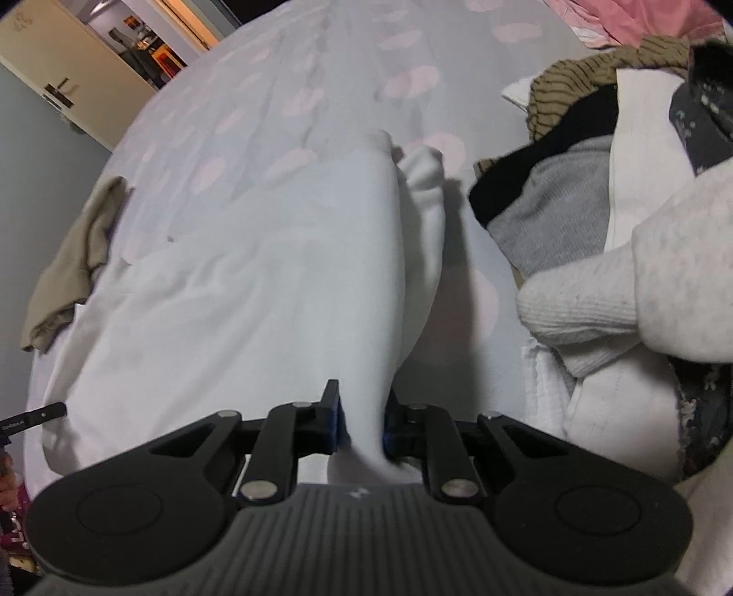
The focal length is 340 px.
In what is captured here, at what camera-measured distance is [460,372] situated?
0.209m

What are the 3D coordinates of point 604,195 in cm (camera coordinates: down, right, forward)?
(-6.1, 13.5, 14.7)

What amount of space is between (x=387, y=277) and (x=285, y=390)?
0.400 ft

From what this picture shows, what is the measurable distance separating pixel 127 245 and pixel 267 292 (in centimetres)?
42.0

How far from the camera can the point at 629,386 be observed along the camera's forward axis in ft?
0.393

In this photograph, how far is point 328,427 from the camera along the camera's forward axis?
0.093 m

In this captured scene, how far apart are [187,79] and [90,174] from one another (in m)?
1.226

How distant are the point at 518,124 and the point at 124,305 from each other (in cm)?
50.1

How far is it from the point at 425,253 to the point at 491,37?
0.401 meters

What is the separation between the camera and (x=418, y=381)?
0.218 metres

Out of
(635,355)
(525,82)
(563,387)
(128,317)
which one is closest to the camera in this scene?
(635,355)

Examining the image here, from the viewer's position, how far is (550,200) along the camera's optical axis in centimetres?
18.0

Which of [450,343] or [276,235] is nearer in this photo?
[450,343]

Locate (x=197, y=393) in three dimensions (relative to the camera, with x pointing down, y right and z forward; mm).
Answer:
(77, -144, 273)

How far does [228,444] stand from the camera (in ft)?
0.243

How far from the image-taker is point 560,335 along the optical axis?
0.119 meters

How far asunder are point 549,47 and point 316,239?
0.385 metres

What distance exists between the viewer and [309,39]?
1.828ft

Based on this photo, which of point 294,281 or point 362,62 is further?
point 362,62

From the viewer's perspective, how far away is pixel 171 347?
312 mm

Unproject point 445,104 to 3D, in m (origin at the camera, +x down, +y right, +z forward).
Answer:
(-0.215, 0.091, 0.311)

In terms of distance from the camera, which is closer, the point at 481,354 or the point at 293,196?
the point at 481,354

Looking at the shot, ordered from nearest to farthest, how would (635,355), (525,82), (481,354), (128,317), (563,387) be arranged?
1. (635,355)
2. (563,387)
3. (481,354)
4. (525,82)
5. (128,317)
